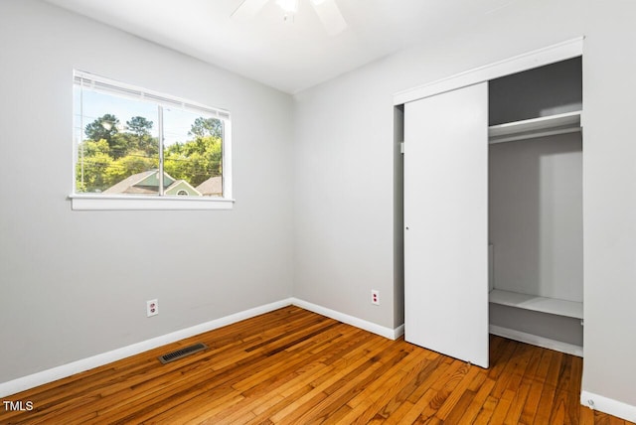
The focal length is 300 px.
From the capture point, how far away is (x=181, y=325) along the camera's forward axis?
2.66 meters

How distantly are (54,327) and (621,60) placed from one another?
382 centimetres

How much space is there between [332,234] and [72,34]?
2.63 m

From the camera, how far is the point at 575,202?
2322 millimetres

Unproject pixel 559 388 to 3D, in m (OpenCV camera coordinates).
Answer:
(1.52, 1.10, 1.88)

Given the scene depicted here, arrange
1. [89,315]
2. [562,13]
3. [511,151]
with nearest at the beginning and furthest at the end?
[562,13] < [89,315] < [511,151]

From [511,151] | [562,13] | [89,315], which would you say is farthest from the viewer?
[511,151]

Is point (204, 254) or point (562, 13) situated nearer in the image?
point (562, 13)

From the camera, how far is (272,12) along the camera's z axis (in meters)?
2.10

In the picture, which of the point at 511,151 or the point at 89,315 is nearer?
the point at 89,315

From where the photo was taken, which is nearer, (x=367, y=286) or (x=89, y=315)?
(x=89, y=315)

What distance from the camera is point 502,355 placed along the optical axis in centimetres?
232

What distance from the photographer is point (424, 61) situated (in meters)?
2.46

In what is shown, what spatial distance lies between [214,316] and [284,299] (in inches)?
35.6

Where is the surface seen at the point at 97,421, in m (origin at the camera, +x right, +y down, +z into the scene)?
(-1.20, 1.14, 1.64)

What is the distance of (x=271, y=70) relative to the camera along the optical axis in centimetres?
299

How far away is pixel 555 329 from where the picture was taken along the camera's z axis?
2.41 metres

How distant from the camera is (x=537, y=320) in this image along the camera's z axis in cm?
249

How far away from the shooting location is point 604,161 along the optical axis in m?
1.70

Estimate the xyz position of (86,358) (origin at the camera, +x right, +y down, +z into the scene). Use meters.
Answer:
(-1.65, 1.05, 2.15)

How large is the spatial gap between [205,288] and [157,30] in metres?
2.19

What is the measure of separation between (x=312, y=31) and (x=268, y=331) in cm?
261

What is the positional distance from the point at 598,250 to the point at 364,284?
1730 mm
